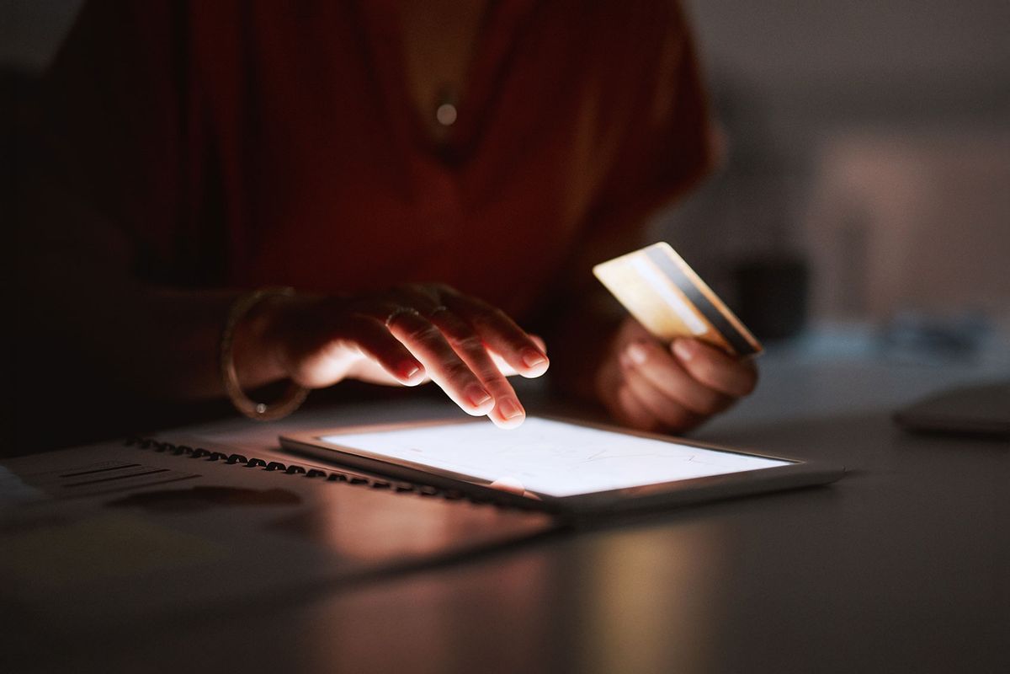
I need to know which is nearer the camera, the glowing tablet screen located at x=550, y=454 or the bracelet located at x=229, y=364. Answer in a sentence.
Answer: Of the glowing tablet screen located at x=550, y=454 and the bracelet located at x=229, y=364, the lower depth value goes to the glowing tablet screen.
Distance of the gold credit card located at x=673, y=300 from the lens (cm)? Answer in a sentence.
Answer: The distance between the lens and the gold credit card located at x=673, y=300 is 74.7 cm.
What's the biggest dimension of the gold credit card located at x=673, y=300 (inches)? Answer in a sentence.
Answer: Measured end to end, the gold credit card located at x=673, y=300 is approximately 3.6 in.
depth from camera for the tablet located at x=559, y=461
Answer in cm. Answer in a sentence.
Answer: In camera coordinates, the tablet located at x=559, y=461 has a depth of 65.9 cm.
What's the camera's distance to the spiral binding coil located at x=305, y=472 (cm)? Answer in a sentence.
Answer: From where the picture was taken, the spiral binding coil located at x=305, y=472 is about 65.4 cm away.
